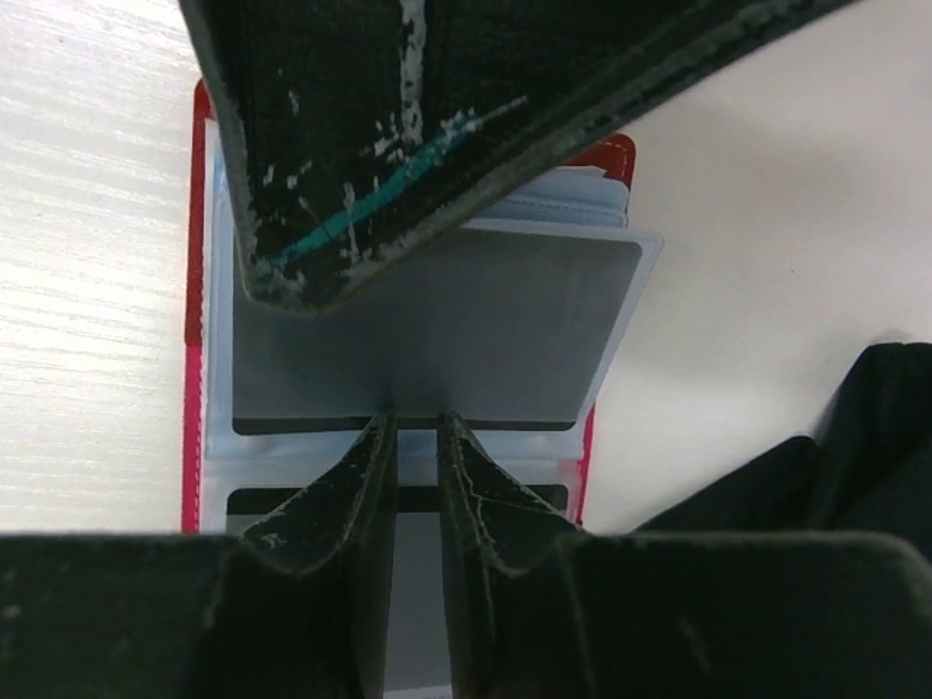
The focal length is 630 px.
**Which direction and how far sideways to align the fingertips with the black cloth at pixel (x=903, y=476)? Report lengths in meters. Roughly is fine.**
About 0.14 meters to the right, I think.

